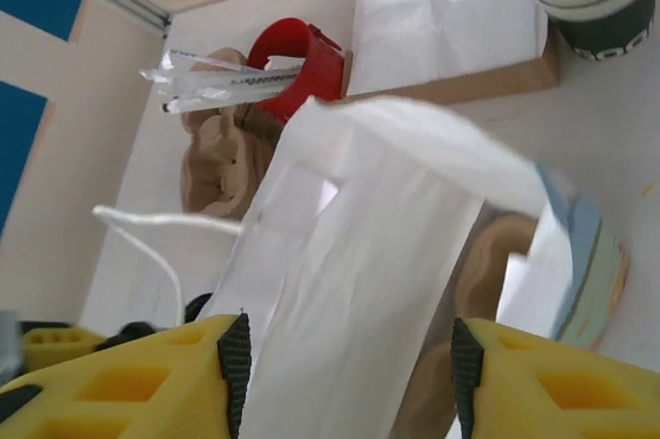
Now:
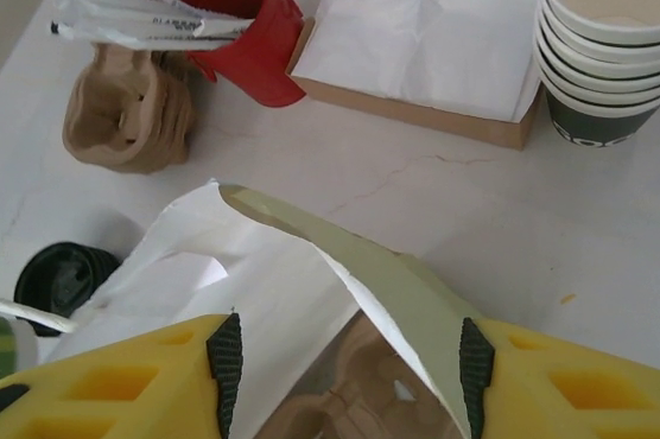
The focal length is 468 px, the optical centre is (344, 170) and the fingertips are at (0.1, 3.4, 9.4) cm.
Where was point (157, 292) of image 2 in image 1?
[291, 214]
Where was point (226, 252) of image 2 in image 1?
[332, 175]
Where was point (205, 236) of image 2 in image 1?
[313, 159]
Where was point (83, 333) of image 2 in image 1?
[248, 243]
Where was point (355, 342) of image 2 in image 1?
[468, 282]
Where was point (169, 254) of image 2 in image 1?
[292, 170]
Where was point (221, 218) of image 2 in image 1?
[321, 138]
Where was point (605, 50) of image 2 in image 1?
out of view
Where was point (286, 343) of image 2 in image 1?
[405, 289]
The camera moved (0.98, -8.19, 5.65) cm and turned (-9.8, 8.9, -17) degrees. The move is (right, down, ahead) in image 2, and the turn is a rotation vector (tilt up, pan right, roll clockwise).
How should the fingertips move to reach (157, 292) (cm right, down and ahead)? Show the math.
In image 1: (291, 214)
Lens distortion: small
Without the rotation = (291, 214) rotated by (9.8, -8.9, 17) degrees = (217, 106)
Shift in y = 106 - 292 = -186 px
Pixels from centre = 106 - 170 = -64 px
Depth = (focal length × move down - pixels from centre × move ahead) / shift = (468 × (-8.19) - (-64) × 5.65) / (-186) = (-3832.92 - (-361.6)) / (-186) = -3471.32 / (-186) = 18.7 cm
Right of the camera = (x - centre x) × depth / focal length = (157 - 344) × 18.7 / 468 = -7.5 cm
Down from the camera = (y - centre y) × depth / focal length = (292 - 170) × 18.7 / 468 = 4.9 cm
From the fingertips = (right, down, depth) - fingertips = (-7.5, 4.9, 18.7) - (0.1, 3.4, 9.4) = (-7.6, 1.5, 9.3) cm
If I closed now, would that point be between the fingertips? no
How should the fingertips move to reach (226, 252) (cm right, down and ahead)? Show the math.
In image 1: (332, 175)
Lens distortion: small
Without the rotation = (332, 175) rotated by (9.8, -8.9, 17) degrees = (270, 80)
Shift in y = 80 - 252 = -172 px
Pixels from centre = 80 - 170 = -90 px
Depth = (focal length × move down - pixels from centre × move ahead) / shift = (468 × (-8.19) - (-90) × 5.65) / (-172) = (-3832.92 - (-508.5)) / (-172) = -3324.42 / (-172) = 19.3 cm
Right of the camera = (x - centre x) × depth / focal length = (226 - 344) × 19.3 / 468 = -4.9 cm
Down from the camera = (y - centre y) × depth / focal length = (252 - 170) × 19.3 / 468 = 3.4 cm
From the fingertips = (right, down, depth) - fingertips = (-4.9, 3.4, 19.3) - (0.1, 3.4, 9.4) = (-5.0, 0.0, 9.9) cm
If I closed now, would that point be between the fingertips? no
